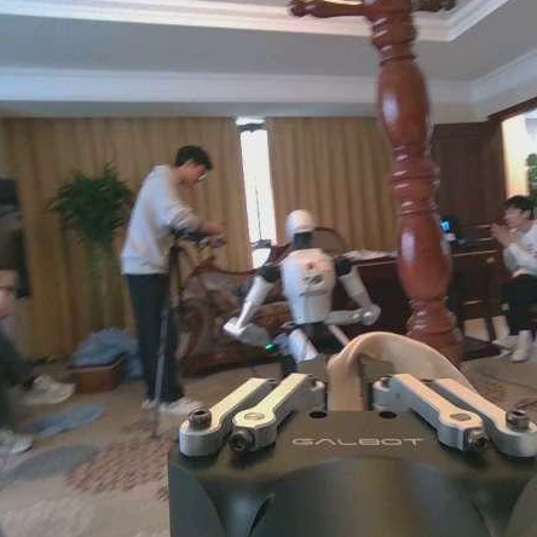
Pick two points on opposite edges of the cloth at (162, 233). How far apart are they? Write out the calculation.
Physical size ≈ 57.0 cm
Opposite edges: (153, 273), (176, 179)
Apparent size = √((176 - 153)² + (273 - 179)²) = 97 px
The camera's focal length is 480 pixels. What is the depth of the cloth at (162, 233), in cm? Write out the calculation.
Depth = focal length · physical size / apparent size = 480 · 57.0 / 97 = 282.1 cm
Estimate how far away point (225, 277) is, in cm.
412.4
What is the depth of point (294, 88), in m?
4.399
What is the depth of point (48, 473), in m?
2.143
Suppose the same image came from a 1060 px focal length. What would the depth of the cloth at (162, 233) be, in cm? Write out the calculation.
Depth = focal length · physical size / apparent size = 1060 · 57.0 / 97 = 622.9 cm
